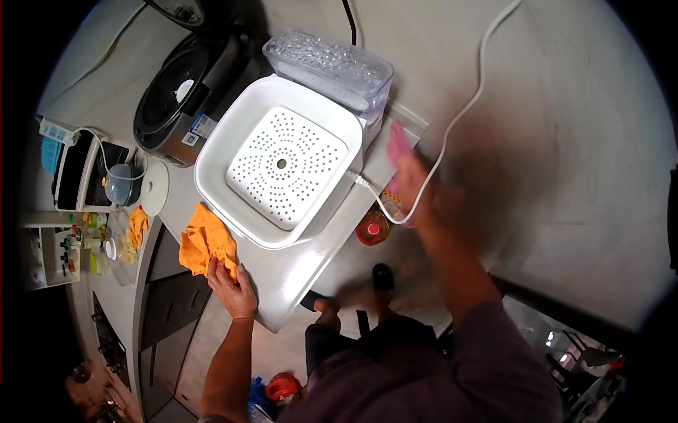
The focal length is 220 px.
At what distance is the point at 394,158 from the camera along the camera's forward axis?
0.43 metres

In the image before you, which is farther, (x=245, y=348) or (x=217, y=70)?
(x=245, y=348)

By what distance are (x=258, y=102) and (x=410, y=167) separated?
1.077ft

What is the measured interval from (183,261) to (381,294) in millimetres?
1042

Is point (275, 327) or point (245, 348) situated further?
point (275, 327)

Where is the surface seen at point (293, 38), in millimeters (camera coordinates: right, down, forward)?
(-90, -282, 240)

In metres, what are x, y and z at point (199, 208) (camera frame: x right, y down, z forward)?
(-0.393, -0.031, 0.461)

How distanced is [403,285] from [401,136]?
3.229 ft

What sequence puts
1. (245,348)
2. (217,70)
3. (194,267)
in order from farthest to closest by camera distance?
(194,267) → (245,348) → (217,70)

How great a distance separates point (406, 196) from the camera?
428 mm

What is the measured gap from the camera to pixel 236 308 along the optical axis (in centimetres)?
41.5

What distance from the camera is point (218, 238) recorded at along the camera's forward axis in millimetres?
457

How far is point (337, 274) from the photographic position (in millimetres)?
1229

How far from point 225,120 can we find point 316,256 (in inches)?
13.03

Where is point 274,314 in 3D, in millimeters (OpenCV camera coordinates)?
(-183, 223, 459)

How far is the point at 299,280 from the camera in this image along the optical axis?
18.45 inches

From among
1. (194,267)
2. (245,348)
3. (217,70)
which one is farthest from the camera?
(194,267)

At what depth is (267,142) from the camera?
1.233 ft

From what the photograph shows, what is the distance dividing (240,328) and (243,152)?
36.9cm

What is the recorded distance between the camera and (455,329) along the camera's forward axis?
0.954 feet

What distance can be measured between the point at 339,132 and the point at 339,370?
462 millimetres

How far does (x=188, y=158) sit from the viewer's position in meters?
0.37
